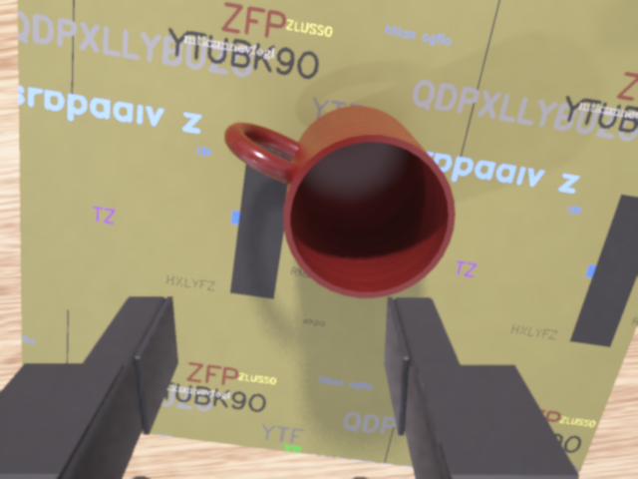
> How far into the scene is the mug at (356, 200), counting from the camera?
13.6 inches
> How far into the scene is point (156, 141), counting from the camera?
13.2 inches
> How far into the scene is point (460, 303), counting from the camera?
14.7 inches
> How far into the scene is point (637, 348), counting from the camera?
15.2 inches
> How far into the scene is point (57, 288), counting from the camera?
14.4 inches
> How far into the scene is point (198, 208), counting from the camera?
13.8 inches
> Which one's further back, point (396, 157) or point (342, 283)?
point (396, 157)
